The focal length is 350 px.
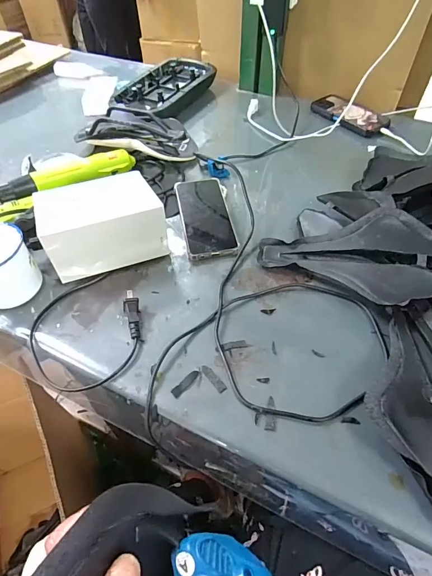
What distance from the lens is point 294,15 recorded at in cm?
79.0

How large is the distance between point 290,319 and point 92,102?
67.9cm

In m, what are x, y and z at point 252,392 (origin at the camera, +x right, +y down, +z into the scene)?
(0.040, 0.117, 0.397)

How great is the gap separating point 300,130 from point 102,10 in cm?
165.1

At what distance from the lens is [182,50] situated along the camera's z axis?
5.885 ft

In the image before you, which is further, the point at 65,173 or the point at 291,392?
the point at 65,173

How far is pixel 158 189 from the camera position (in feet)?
2.067

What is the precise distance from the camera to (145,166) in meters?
0.669

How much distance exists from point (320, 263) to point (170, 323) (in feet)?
0.729

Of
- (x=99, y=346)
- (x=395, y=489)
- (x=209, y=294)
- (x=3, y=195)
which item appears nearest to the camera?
(x=395, y=489)

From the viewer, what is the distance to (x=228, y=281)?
50.0 cm

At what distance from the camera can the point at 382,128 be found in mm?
745

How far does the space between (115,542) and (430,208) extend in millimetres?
606

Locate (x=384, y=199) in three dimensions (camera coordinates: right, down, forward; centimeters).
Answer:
(26.0, -13.6, 54.8)

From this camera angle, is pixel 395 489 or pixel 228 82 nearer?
pixel 395 489

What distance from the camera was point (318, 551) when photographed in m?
0.411

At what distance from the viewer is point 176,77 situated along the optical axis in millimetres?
879

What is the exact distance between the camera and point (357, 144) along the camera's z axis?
74.3 cm

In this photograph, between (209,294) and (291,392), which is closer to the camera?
(291,392)

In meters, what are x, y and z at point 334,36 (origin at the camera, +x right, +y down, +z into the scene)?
(0.260, -0.552, 0.777)

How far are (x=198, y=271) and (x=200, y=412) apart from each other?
206 millimetres

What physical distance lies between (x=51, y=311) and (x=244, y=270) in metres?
0.269

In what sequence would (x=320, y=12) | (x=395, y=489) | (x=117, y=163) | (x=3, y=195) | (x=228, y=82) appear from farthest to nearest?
(x=228, y=82) > (x=320, y=12) > (x=117, y=163) > (x=3, y=195) > (x=395, y=489)
